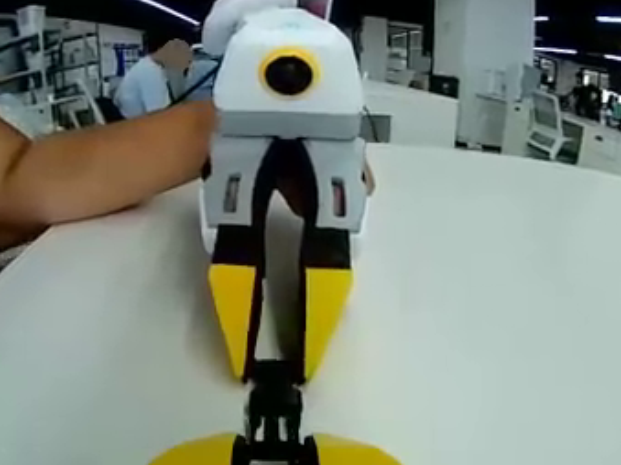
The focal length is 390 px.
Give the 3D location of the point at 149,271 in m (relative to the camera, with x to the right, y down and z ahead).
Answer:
(-0.109, 0.026, 0.244)

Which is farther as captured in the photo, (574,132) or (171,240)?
(574,132)

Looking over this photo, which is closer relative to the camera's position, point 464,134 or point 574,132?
point 574,132

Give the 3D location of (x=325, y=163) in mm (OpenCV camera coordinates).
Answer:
(8, -35, 193)

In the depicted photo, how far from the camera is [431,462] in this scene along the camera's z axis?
12.7 centimetres

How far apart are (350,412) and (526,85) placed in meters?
4.582

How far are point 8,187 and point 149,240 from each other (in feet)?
0.545

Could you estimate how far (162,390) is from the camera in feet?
0.498

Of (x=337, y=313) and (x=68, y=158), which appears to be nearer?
(x=337, y=313)

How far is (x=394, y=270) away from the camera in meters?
0.269

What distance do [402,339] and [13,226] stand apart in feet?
1.192

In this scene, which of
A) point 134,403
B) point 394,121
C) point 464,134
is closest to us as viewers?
point 134,403

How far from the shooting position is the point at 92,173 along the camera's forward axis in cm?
29.9

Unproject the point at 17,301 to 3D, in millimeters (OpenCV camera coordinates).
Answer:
(-193, 41, 197)

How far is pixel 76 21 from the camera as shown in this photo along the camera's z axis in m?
4.241

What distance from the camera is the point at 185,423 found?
13.7cm

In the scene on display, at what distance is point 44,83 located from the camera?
13.262ft

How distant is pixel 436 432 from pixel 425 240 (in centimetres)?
20.0

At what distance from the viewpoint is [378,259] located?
283 mm

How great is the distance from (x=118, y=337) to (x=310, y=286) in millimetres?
107

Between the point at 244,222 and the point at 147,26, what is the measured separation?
21.611 feet

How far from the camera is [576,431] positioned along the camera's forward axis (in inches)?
5.36

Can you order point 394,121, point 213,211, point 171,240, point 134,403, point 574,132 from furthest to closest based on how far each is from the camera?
point 574,132
point 394,121
point 171,240
point 213,211
point 134,403
